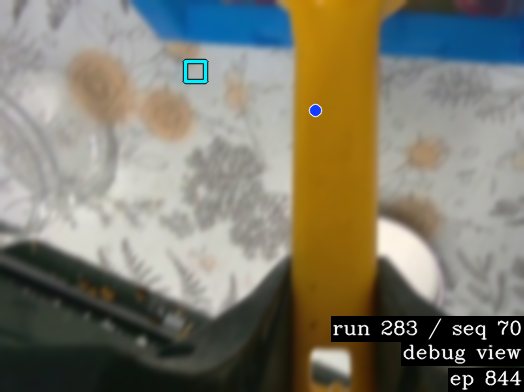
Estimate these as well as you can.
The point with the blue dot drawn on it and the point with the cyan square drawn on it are 15.2 cm apart.
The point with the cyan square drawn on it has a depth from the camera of 25.1 cm.
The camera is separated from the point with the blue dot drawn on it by 11.5 cm.
